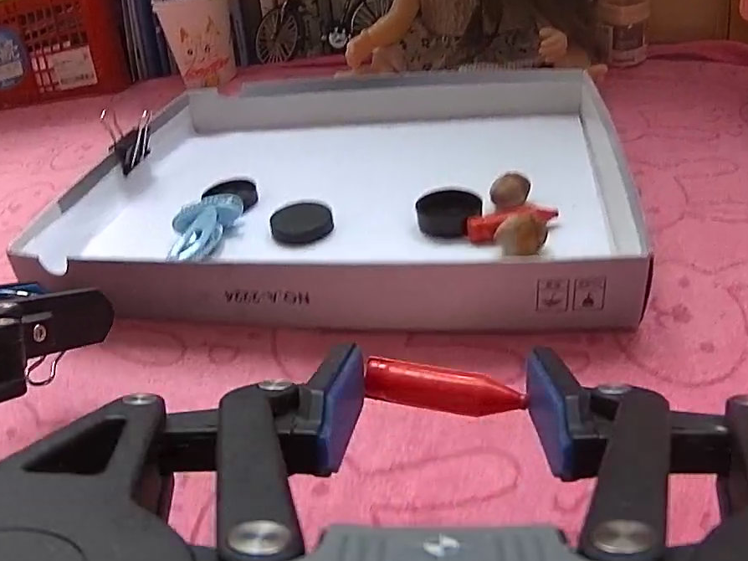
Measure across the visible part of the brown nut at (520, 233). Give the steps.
Physical span: about 2.4 cm
Opposite edges: (495, 233), (547, 233)
Span in pixels = 547 - 495 = 52 px
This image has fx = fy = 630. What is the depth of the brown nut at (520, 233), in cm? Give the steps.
Distance = focal length * physical span / span in pixels = 630 * 2.4 / 52 = 29.1 cm
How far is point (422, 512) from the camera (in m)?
0.18
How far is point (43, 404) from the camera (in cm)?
21.7
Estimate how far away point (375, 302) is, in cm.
24.2
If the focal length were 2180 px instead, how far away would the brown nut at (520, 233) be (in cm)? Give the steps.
Distance = focal length * physical span / span in pixels = 2180 * 2.4 / 52 = 100.6 cm
